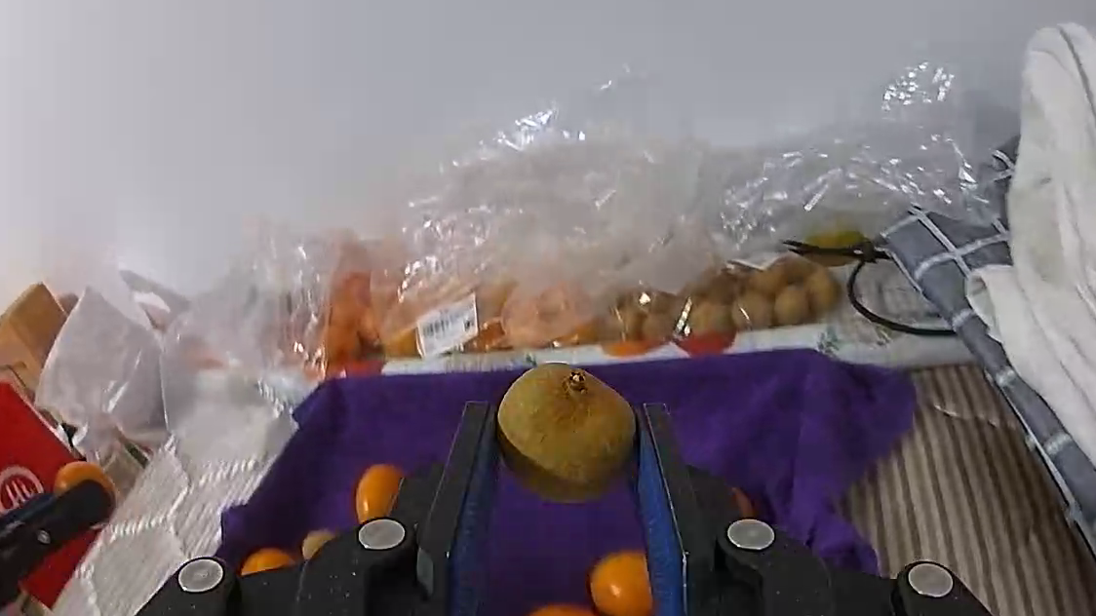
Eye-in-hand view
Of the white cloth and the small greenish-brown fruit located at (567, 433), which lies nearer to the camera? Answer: The small greenish-brown fruit.
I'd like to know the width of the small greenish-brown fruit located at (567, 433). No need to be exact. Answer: 27 millimetres.
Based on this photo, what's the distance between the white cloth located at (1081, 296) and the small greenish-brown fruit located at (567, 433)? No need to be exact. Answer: 244 millimetres.
